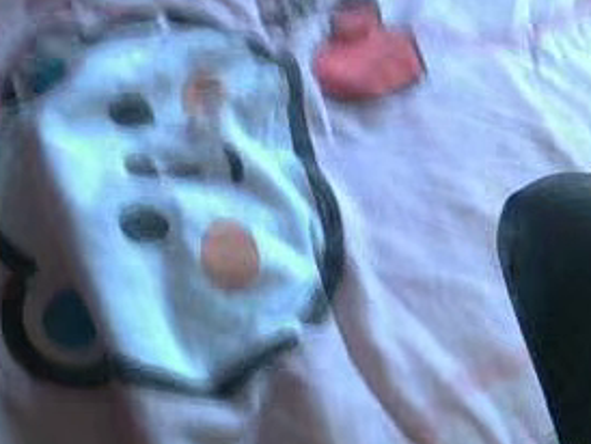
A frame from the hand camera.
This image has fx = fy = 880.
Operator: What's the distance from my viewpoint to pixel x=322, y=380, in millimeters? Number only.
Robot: 358
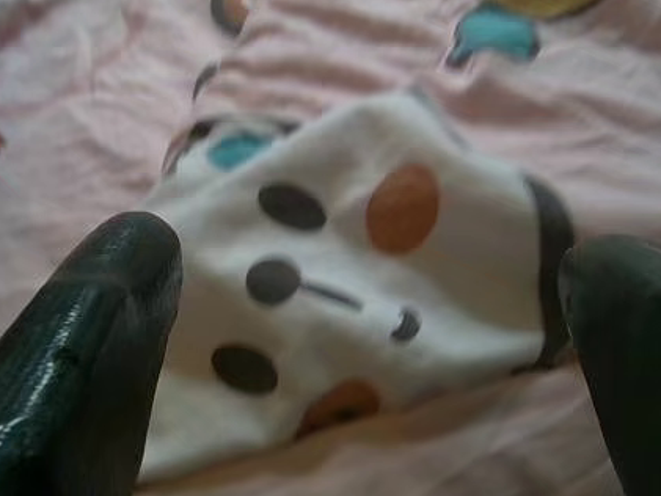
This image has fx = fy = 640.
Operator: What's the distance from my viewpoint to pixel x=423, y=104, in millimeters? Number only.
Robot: 246
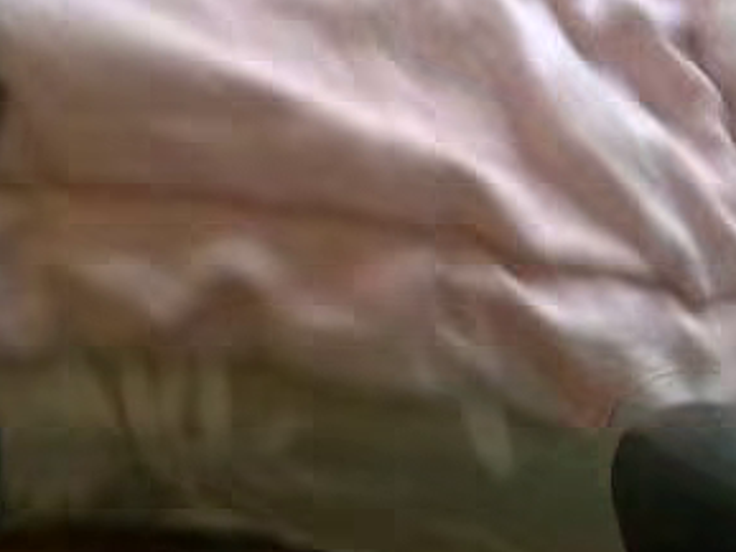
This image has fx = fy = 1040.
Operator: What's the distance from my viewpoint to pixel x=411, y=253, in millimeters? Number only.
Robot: 265
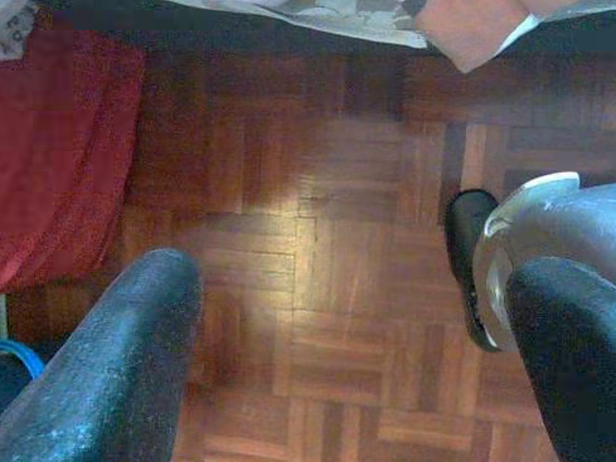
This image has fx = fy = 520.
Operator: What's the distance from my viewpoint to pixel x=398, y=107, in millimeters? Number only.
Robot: 617
